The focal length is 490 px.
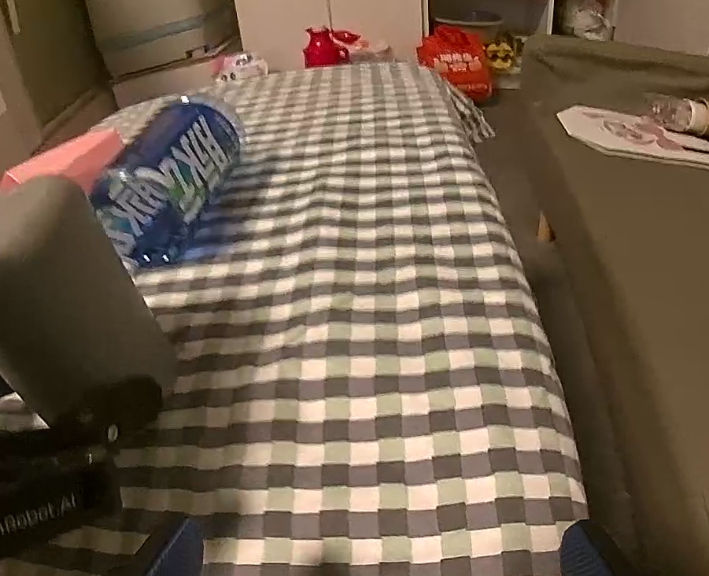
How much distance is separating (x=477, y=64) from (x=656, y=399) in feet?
4.882

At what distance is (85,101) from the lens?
160.3 centimetres

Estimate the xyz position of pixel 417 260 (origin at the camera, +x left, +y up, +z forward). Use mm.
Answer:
(-31, 14, 243)

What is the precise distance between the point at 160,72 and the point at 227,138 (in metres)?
1.754

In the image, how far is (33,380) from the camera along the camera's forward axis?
0.143 m

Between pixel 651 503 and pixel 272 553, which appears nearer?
pixel 272 553

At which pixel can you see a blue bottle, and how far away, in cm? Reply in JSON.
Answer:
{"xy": [171, 188], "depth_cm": 23.4}

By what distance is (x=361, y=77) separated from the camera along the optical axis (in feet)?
1.542

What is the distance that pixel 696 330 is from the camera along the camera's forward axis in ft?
1.489

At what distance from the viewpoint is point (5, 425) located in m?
0.196

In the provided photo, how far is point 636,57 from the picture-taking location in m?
0.805

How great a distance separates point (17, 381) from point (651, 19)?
6.512 feet

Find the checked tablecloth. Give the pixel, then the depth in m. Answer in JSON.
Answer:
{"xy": [369, 345], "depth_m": 0.203}

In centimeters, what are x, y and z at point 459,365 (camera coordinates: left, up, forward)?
(-4.2, -3.0, 18.9)

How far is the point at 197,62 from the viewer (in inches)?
65.89

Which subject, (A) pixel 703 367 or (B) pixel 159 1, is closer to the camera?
(A) pixel 703 367

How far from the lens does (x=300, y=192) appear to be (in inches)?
12.00

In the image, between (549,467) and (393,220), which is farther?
(393,220)

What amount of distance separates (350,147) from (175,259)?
0.150 metres
